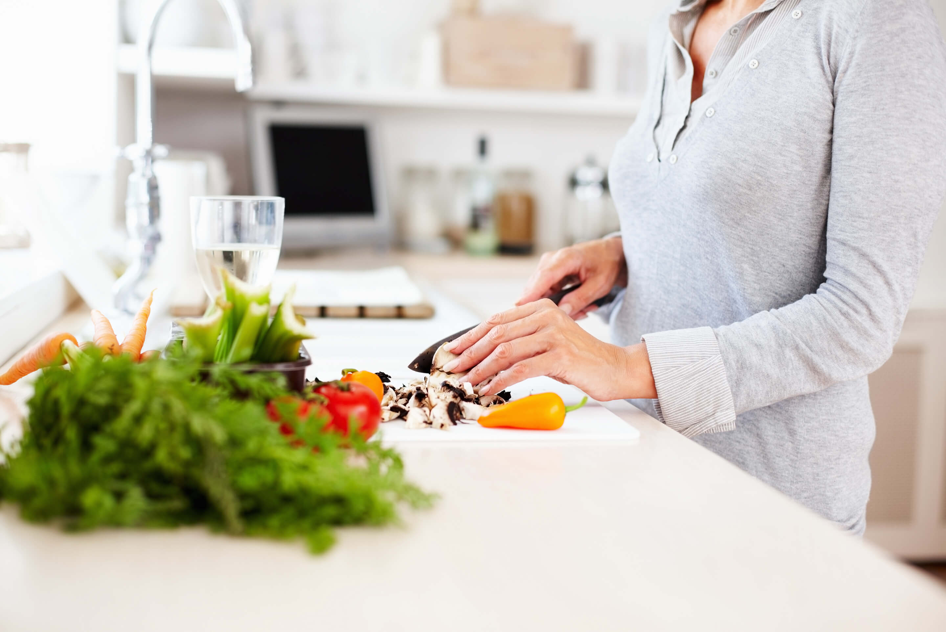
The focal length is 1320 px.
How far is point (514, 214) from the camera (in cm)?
351.7
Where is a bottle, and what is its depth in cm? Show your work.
Position in the image: (482, 207)
Edge pixels: (482, 255), (483, 136)
Size in the image = sqrt((483 - 482)^2 + (255 - 136)^2) = 119 px
True size ≈ 31.1 cm
Distance = focal length * true size / size in the image = 1320 * 31.1 / 119 = 345.0 cm
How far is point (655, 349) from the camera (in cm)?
147.2
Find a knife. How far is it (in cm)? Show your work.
Position in the image: (429, 353)
Edge pixels: (408, 364), (616, 289)
Size in the image = sqrt((616 - 408)^2 + (364 - 289)^2) = 221 px
True size ≈ 25.3 cm
Distance = focal length * true size / size in the image = 1320 * 25.3 / 221 = 151.1 cm
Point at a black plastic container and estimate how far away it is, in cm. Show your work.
Position in the image: (283, 368)
Edge pixels: (171, 338), (304, 376)
Size in the image = sqrt((304 - 171)^2 + (376 - 338)^2) = 138 px
True size ≈ 13.2 cm
Distance = focal length * true size / size in the image = 1320 * 13.2 / 138 = 126.3 cm
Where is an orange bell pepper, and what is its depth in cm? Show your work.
Position in the image: (531, 412)
Edge pixels: (477, 420), (587, 401)
Size in the image = sqrt((587 - 477)^2 + (420 - 401)^2) = 112 px
True size ≈ 11.5 cm
Distance = focal length * true size / size in the image = 1320 * 11.5 / 112 = 135.5 cm
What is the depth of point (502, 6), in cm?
341.4
